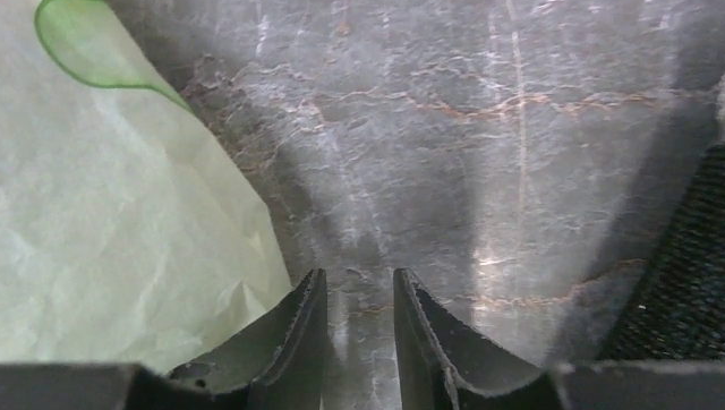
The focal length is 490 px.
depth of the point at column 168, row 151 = 6 in
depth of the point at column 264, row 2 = 6 in
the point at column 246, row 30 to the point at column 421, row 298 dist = 4 in
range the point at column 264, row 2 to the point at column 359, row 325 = 4 in
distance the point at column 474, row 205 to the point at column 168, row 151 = 4 in
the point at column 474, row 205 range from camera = 6 in
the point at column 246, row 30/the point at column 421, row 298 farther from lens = The point at column 246, row 30
